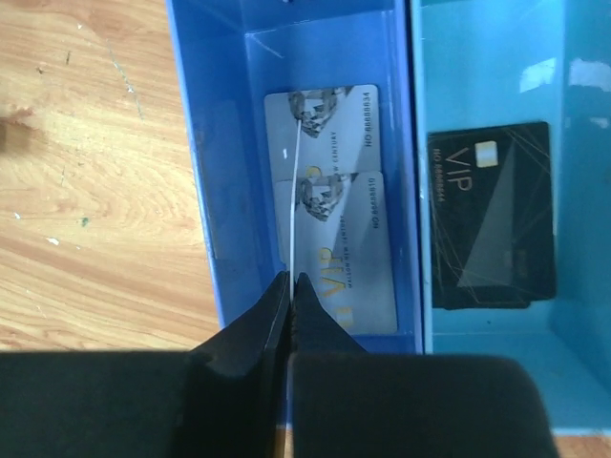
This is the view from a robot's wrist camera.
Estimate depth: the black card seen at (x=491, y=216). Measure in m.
0.192
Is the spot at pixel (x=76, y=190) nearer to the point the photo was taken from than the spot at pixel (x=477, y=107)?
No
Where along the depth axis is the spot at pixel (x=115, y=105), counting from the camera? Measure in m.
0.214
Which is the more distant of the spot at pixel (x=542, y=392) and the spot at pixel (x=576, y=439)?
spot at pixel (x=576, y=439)
